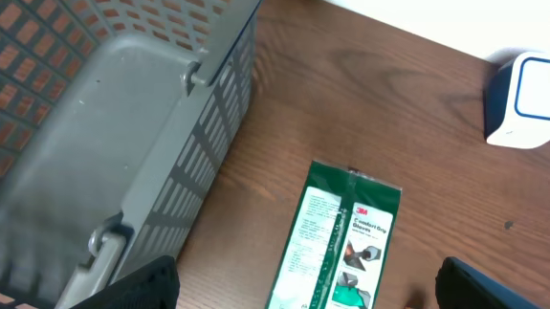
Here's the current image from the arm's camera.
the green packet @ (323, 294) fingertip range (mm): 338
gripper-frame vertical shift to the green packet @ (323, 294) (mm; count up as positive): -258
